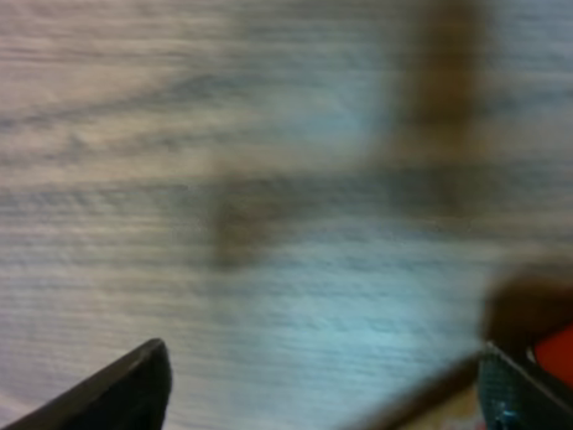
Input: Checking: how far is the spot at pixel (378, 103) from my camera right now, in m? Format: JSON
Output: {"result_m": 0.085}
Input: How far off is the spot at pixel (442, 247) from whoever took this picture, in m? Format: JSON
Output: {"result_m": 0.093}
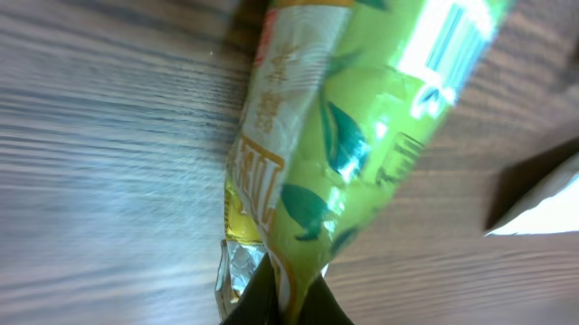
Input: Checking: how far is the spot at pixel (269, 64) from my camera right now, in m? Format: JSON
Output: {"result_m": 0.087}
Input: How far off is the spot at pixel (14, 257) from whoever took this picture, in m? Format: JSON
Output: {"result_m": 0.130}
